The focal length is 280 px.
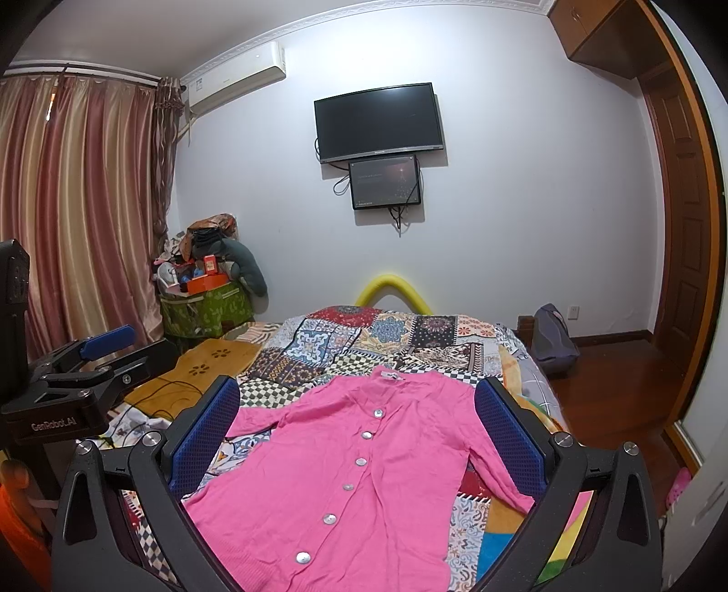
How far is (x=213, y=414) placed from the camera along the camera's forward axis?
3.49 inches

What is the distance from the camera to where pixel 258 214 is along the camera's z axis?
180.2 cm

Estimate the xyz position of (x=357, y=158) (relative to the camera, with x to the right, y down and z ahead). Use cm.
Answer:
(1.5, -84.0, 149.4)

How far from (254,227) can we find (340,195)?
662mm

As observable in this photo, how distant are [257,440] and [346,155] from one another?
4.991ft

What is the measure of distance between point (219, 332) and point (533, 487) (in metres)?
1.78

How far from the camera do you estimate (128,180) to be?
1392 mm

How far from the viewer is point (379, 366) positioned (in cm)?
59.7

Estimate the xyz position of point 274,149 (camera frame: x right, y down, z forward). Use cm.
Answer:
(-54.8, -103.0, 164.0)

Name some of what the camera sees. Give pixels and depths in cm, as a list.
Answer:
- grey bag (553,339): 128.6 cm

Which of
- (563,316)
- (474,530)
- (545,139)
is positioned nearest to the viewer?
(474,530)

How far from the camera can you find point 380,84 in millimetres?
1352

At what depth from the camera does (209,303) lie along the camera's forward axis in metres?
1.55

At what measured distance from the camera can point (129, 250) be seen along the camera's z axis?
1451 mm

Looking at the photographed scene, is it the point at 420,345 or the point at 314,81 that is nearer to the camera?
the point at 420,345

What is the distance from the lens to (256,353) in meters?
0.95

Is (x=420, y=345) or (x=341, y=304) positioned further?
(x=341, y=304)

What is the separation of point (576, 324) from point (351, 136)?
1.92 m
